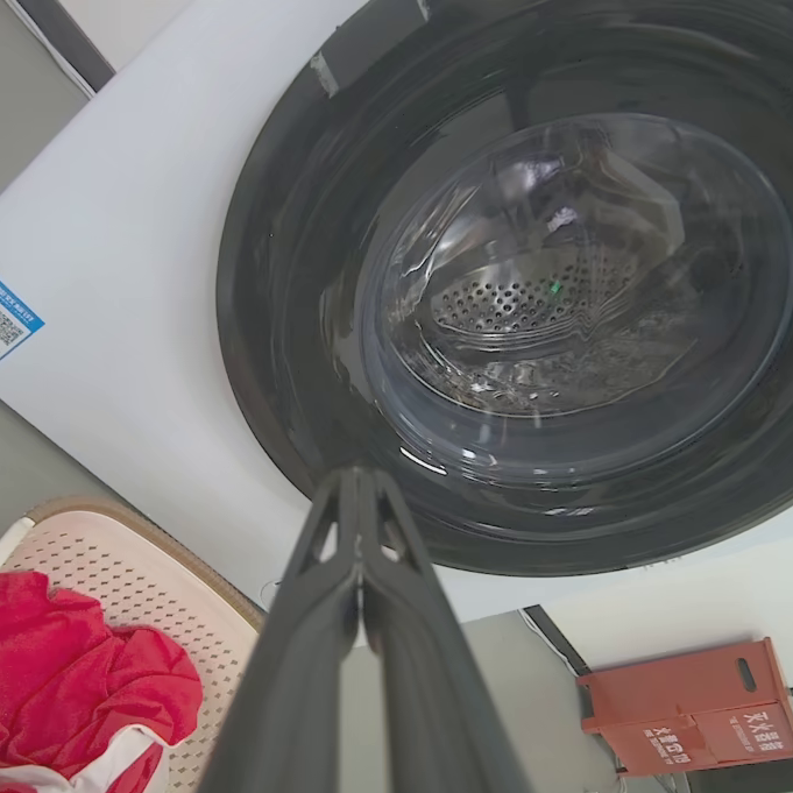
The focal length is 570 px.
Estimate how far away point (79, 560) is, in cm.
46.9
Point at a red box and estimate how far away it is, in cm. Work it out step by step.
Position in the image: (691, 708)
Edges: (603, 735), (789, 699)
Size in pixels = √((789 − 603)² + (735 − 699)²) = 189 px
Physical size ≈ 44.5 cm
Distance from the camera = focal length × physical size ÷ size in pixels = 570 × 44.5 ÷ 189 = 134.2 cm
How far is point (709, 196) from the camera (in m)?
0.36
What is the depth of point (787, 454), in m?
0.43
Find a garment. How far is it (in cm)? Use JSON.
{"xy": [70, 694], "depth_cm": 43.7}
